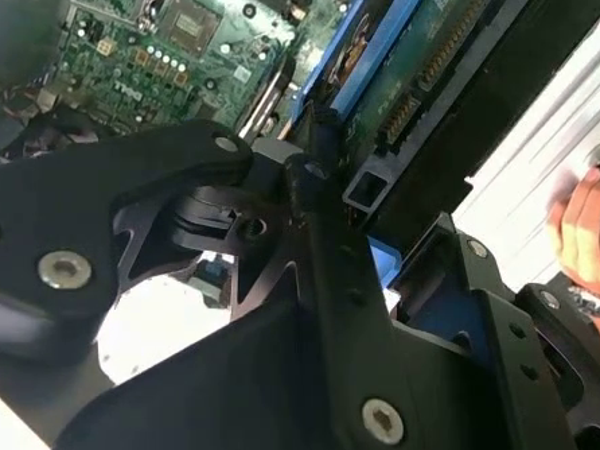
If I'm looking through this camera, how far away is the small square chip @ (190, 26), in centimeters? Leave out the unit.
44.4
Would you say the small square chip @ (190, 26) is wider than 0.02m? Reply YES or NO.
YES
